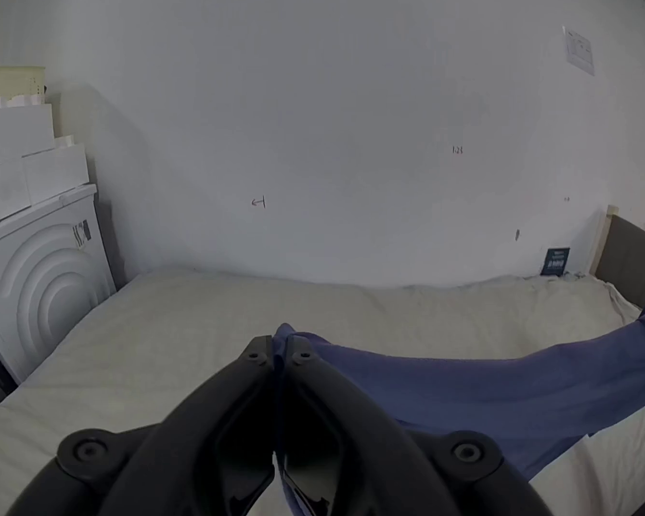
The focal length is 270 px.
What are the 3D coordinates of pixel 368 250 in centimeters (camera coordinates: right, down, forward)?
(15.6, -2.3, 92.5)

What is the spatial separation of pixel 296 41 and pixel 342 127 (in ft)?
0.973

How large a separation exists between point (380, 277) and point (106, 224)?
3.650ft

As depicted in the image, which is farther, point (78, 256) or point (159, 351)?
point (78, 256)

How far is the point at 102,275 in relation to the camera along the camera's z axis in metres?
0.785

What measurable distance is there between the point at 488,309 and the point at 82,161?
1.488m

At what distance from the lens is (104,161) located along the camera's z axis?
29.95 inches

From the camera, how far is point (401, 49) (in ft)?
2.079

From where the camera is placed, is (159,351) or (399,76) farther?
(399,76)

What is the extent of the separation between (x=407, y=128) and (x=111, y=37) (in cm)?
109.3

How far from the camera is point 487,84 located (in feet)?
2.215

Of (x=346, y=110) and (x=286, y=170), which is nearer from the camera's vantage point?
(x=346, y=110)

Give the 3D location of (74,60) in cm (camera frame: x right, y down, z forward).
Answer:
(-94.8, -74.9, 55.1)

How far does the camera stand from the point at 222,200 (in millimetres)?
846

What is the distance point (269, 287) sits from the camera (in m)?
0.893

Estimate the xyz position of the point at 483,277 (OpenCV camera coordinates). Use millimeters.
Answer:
(644, 97, 991)

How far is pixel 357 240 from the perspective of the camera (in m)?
0.910

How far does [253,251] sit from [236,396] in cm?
88.5

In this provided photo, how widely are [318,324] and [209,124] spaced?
685 millimetres

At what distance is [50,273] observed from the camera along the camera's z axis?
20.86 inches

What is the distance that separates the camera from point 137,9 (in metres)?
0.501
